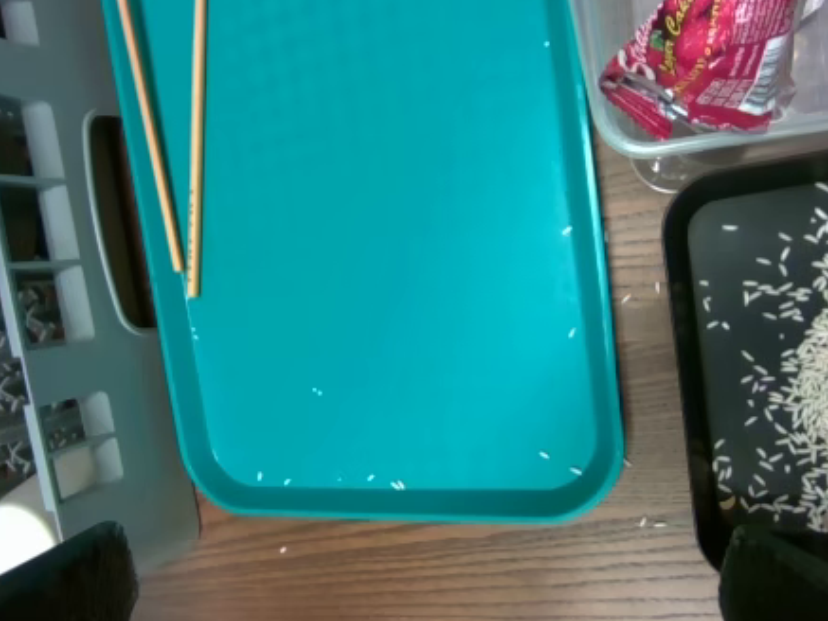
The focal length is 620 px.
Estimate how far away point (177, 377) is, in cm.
43.1
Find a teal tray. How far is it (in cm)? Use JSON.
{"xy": [389, 345], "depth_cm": 37.2}
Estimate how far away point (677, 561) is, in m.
0.324
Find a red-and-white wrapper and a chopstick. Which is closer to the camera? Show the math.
Red-and-white wrapper: pixel (698, 72), depth ≈ 21.3 cm
Chopstick: pixel (133, 50), depth ≈ 40.2 cm
Compare the depths: 21.3 < 40.2
Answer: red-and-white wrapper
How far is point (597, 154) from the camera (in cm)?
31.1
